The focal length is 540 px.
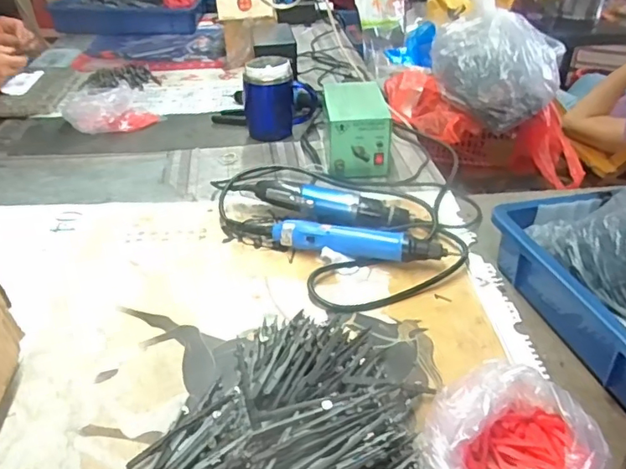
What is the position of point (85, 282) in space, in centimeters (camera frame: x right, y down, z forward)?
(-27.4, 5.8, 63.6)

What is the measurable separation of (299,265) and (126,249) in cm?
22.8

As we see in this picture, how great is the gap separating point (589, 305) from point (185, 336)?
390mm

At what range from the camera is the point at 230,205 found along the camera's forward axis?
0.754m

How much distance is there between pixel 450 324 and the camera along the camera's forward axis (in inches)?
22.81

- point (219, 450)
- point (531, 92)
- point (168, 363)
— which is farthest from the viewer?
point (531, 92)

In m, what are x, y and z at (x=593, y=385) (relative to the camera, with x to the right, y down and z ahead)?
(0.261, 0.141, 0.514)

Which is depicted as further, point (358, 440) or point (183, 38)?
point (183, 38)

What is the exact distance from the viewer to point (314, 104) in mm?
937

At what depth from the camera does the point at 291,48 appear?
1.086 metres

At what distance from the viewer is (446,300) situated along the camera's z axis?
61.1 centimetres

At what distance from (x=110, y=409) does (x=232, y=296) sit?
0.180 meters

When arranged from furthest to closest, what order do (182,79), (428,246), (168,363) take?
(182,79), (428,246), (168,363)

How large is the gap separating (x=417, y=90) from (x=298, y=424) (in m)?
0.706

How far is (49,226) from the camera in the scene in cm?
71.6

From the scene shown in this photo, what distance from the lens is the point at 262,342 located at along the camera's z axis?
54.4cm

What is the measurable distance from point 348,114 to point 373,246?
0.236 metres

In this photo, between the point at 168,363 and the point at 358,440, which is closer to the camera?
the point at 358,440

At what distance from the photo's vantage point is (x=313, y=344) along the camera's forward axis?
523mm

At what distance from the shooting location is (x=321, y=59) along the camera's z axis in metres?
1.296

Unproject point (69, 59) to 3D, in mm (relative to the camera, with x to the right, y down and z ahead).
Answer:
(-600, -434, 1297)

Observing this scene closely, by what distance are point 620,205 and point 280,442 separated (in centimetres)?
39.7
